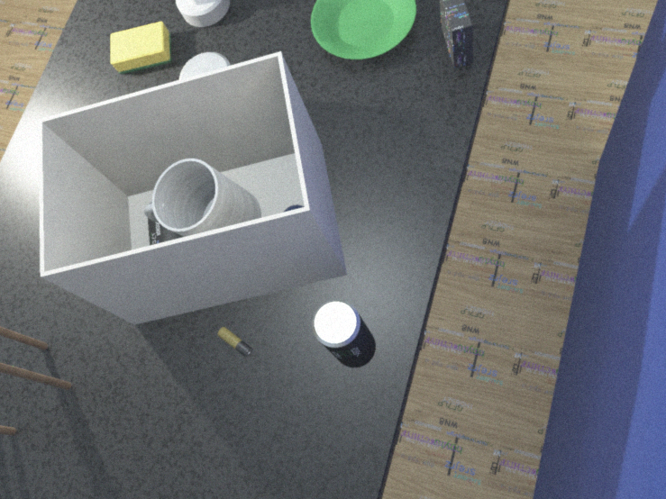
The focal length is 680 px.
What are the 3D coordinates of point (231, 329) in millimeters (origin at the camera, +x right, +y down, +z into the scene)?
(-134, 105, 901)

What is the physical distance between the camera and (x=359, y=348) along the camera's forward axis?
770mm

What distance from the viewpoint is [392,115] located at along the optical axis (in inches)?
37.87

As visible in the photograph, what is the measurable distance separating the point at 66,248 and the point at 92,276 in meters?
0.065

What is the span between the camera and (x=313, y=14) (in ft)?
3.352

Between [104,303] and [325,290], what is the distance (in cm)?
27.8

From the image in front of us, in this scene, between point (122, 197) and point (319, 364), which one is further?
point (122, 197)

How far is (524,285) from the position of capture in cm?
169.8

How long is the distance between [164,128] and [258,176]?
0.162 metres

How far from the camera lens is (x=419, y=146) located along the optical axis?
3.076ft

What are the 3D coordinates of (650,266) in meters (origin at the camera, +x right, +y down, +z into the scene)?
(0.323, 0.017, 0.701)

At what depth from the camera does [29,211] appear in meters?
1.028

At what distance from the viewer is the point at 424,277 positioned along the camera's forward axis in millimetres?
874

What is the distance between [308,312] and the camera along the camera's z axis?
88.8 centimetres

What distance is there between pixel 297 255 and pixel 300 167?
12.9 centimetres

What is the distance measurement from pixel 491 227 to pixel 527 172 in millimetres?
180

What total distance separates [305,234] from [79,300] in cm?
39.9

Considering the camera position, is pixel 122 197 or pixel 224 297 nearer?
pixel 224 297

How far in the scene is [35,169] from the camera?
1053mm

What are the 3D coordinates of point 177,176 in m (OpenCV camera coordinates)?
(-0.190, -0.090, 0.833)
